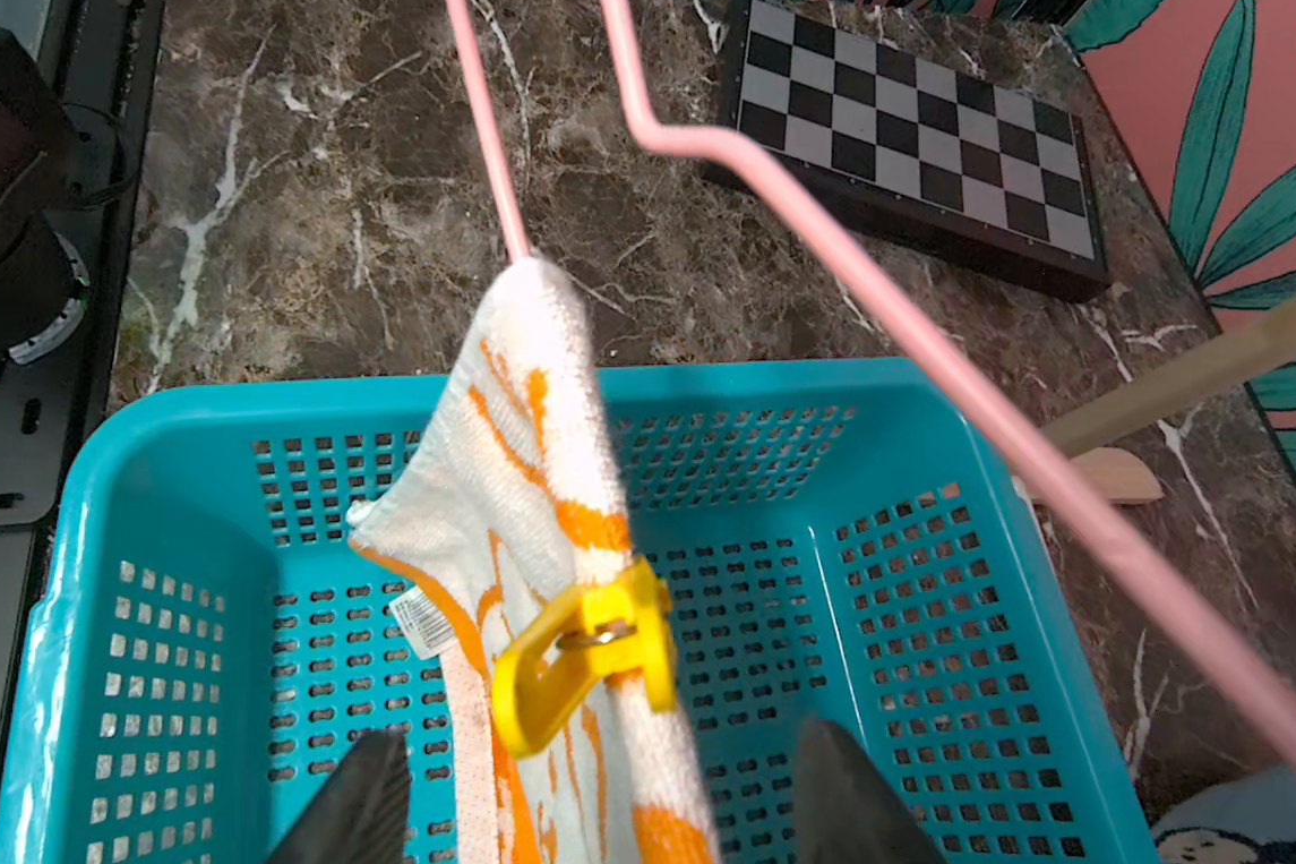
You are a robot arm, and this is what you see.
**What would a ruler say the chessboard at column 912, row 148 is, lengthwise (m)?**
0.27 m

